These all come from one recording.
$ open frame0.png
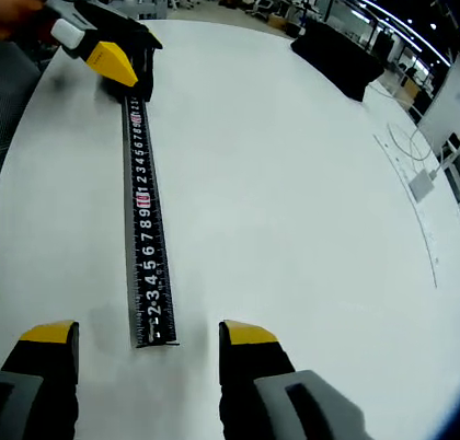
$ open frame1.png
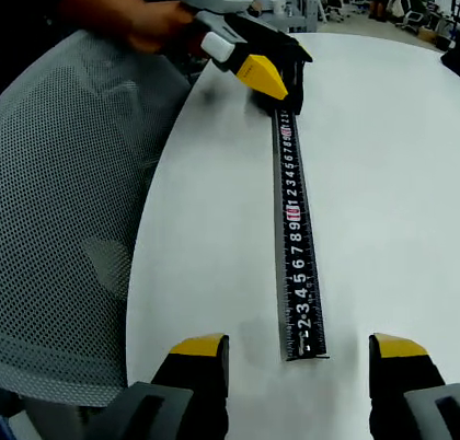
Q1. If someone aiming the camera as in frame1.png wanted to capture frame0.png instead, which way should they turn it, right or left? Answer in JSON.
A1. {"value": "right"}

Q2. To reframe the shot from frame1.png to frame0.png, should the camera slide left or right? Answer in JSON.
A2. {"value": "right"}

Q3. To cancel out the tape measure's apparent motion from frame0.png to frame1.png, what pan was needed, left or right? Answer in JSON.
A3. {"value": "right"}

